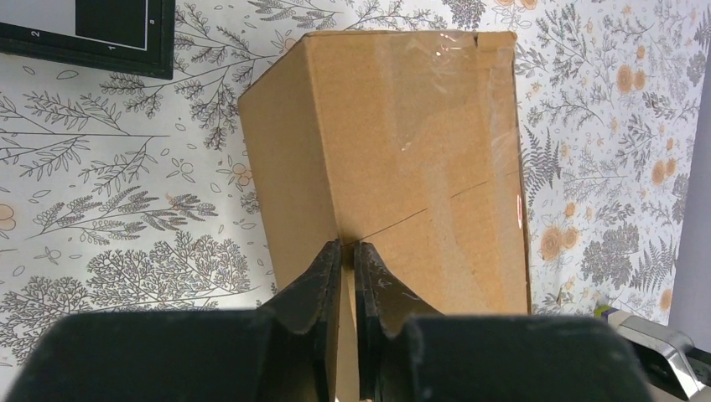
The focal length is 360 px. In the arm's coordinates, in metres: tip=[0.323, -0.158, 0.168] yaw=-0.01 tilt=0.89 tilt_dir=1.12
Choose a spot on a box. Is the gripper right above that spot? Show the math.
Box: pixel (378, 112)
Spot straight below the gripper: (296, 227)
Offset right in the image ≈ 0.009 m
Offset up in the image ≈ 0.056 m
Image right, in the arm's axes = (cos(yaw), sin(yaw)) = (cos(-0.01), sin(-0.01)) = (1.000, -0.010)
Image up, in the arm's axes = (-sin(yaw), cos(yaw)) = (0.010, 1.000)
Move = offset right × image right + offset up × image up = 0.009 × (1.000, -0.010) + 0.056 × (0.010, 1.000) = (0.010, 0.056) m
Target = tip + move = (0.323, -0.158) + (0.010, 0.056) = (0.333, -0.102) m
Distance to move = √(0.010² + 0.056²) = 0.057 m
Lined up (within 0.02 m)? 0.057 ≥ 0.02, so no
